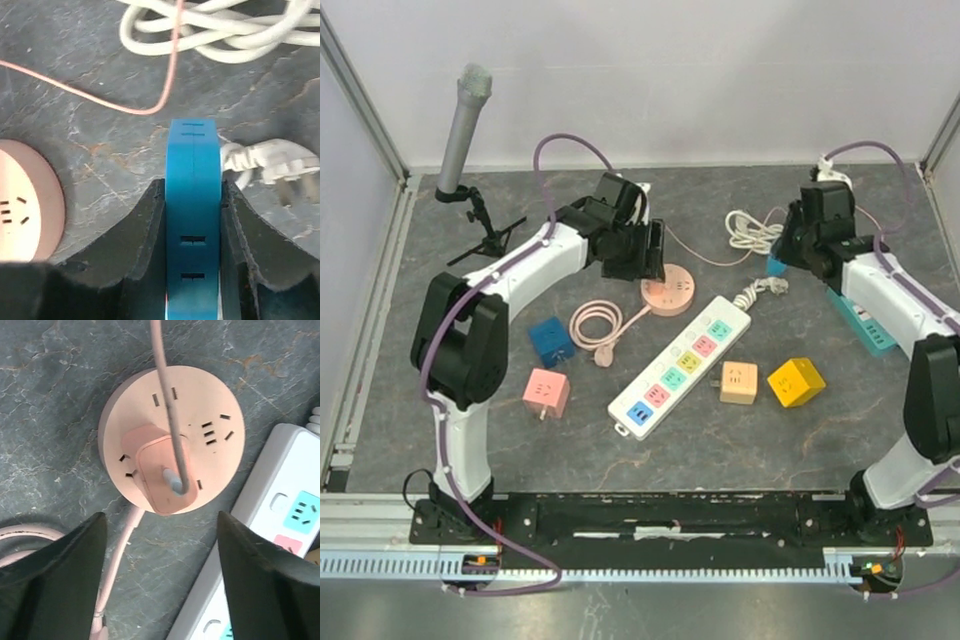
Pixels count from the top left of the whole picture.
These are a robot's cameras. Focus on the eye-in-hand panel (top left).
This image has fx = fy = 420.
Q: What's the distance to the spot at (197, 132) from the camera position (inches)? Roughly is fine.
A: The camera is 6 in from the spot at (197, 132).
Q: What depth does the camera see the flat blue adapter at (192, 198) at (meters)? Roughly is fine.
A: 0.12 m, roughly.
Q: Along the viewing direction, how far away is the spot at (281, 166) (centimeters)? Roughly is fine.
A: Roughly 23 cm from the viewpoint.
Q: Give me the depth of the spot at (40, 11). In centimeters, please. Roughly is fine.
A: About 30 cm.
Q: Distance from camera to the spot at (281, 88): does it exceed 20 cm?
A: yes
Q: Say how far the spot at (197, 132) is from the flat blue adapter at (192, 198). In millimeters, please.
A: Roughly 28 mm.
